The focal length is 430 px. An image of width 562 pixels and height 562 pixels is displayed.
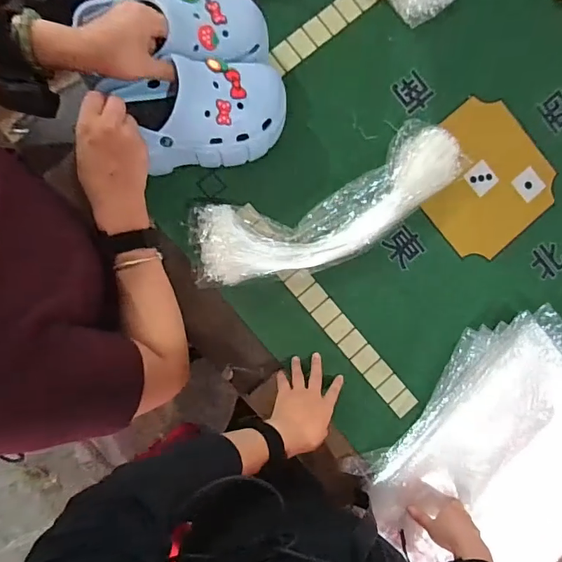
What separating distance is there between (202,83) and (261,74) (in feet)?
0.246

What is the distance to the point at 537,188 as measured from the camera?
66.2 cm

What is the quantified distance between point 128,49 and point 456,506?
72.8cm

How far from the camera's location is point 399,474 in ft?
1.862

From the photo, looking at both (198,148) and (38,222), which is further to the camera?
(198,148)

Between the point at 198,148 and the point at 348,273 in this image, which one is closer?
the point at 198,148

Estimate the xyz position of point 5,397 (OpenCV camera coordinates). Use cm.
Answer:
(-24.5, 11.1, 40.9)

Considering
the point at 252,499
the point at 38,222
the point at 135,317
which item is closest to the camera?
the point at 252,499

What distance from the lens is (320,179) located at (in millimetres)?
692

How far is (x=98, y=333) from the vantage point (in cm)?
49.3

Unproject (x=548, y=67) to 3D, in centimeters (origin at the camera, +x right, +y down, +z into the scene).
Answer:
(44.1, -34.0, 71.6)

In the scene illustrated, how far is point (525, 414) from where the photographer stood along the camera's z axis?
58.3 cm

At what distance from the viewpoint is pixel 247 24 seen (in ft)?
2.072

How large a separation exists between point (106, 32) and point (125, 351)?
0.350m

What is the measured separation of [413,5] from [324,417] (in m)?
0.617

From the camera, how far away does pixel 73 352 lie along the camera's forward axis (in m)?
0.470

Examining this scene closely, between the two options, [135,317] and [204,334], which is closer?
[135,317]

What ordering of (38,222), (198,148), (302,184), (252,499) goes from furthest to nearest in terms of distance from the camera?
(302,184) → (198,148) → (38,222) → (252,499)

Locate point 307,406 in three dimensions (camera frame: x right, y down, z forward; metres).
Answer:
(0.037, 0.168, 0.541)

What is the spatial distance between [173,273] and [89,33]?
284 mm

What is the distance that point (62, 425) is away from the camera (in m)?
0.451

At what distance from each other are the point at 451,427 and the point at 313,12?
2.137 feet

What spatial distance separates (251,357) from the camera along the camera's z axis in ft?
2.165
